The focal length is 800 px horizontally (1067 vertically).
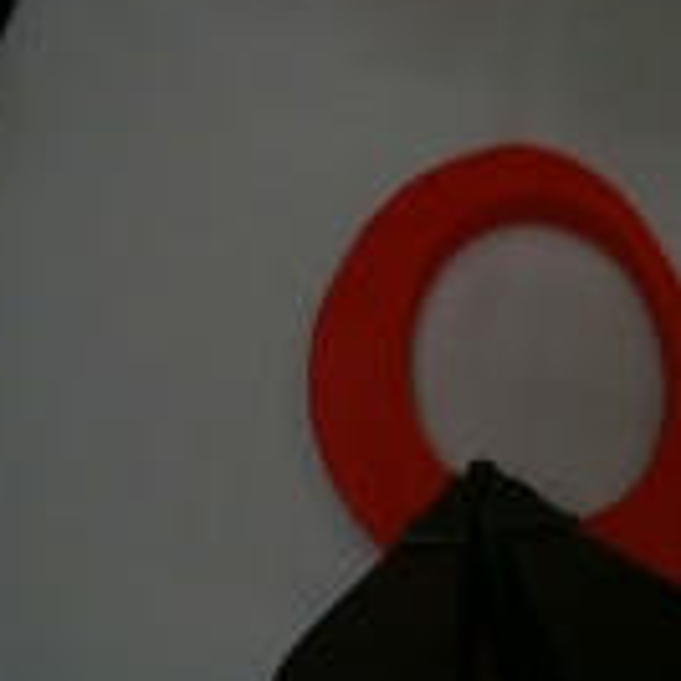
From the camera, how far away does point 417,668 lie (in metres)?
0.082

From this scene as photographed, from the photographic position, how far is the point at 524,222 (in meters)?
0.172

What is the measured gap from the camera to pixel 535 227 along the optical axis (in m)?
0.172

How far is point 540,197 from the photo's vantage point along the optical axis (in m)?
0.170

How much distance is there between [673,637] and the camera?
7.9 cm
